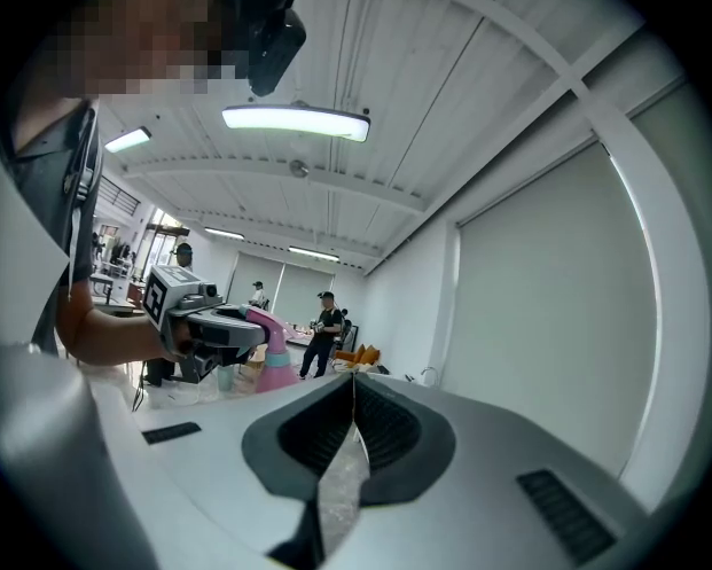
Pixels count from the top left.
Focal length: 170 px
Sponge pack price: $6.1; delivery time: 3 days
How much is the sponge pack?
The sponge pack costs $6.1.
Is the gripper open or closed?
Almost fully closed.
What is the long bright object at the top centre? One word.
Light
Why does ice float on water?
Ice floats because it is less dense than liquid water.
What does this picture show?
A fisheye view from a gripper in a bright white room, with a person nearby holding another gripper by a pink spray bottle and other people in the background.
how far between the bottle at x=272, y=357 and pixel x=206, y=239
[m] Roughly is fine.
5.9 m
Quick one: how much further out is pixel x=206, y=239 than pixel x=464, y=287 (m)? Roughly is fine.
2.6 m
